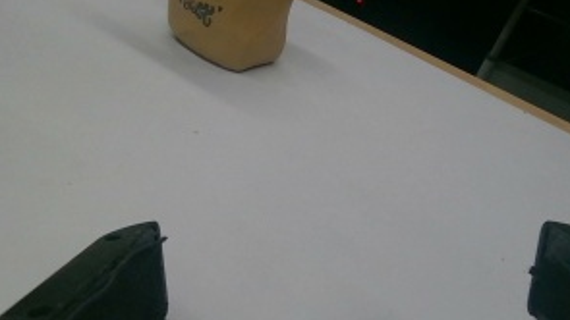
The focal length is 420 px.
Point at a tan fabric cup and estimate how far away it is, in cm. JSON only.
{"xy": [234, 16], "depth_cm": 26.6}
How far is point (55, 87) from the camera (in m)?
0.224
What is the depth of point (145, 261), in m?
0.080
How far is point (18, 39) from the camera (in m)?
0.250
